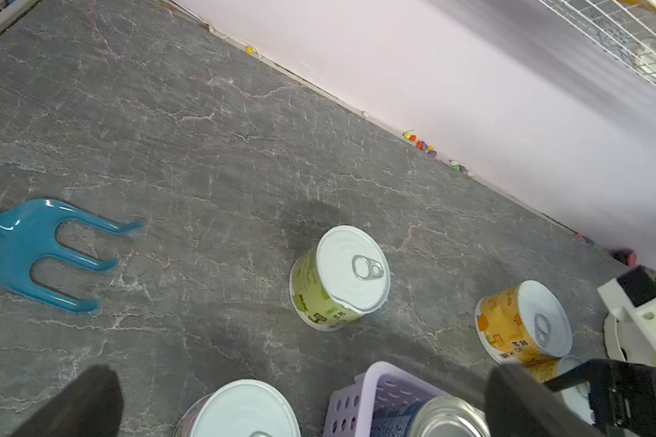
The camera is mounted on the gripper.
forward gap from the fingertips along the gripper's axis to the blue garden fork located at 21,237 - 0.18 m
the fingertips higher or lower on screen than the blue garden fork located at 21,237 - lower
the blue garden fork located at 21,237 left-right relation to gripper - left
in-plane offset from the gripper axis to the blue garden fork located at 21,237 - left by 0.21 m, down by 0.09 m
